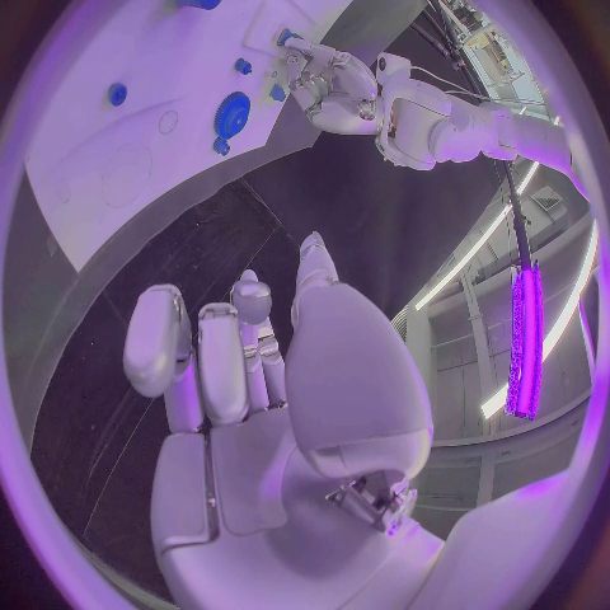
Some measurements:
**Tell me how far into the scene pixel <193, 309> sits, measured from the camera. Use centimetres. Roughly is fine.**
That's 69 centimetres.

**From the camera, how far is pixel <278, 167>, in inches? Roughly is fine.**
Looks like 31 inches.

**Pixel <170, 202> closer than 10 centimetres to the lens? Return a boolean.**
false

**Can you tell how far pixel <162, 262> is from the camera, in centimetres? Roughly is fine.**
I'd estimate 63 centimetres.

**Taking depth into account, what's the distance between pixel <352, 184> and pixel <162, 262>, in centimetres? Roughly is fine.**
I'd say 101 centimetres.

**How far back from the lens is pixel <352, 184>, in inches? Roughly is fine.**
It's about 33 inches away.

